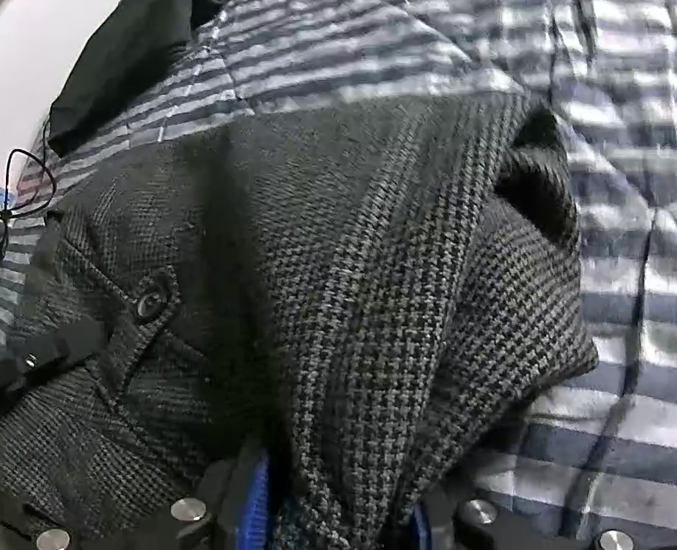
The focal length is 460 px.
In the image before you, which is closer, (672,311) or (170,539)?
(170,539)

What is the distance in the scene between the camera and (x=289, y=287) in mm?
107

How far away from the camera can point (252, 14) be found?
342 mm

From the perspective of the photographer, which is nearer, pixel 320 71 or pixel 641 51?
pixel 641 51

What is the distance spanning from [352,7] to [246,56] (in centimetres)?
9.2

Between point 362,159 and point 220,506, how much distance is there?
0.302ft

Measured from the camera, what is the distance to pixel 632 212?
137 millimetres

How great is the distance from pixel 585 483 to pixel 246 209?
13.1 cm

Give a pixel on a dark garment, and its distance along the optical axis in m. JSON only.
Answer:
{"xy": [153, 24], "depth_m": 0.356}

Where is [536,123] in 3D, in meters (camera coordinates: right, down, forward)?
(0.061, -0.048, 0.128)

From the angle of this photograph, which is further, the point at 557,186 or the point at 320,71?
the point at 320,71

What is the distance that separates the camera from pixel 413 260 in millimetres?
98

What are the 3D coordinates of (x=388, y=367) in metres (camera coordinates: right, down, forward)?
(0.010, 0.018, 0.090)

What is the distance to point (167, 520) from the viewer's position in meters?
0.07

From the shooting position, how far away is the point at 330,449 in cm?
8.8

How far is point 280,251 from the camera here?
0.374 ft

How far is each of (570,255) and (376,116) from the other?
2.79 inches

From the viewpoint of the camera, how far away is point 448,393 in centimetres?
9.2
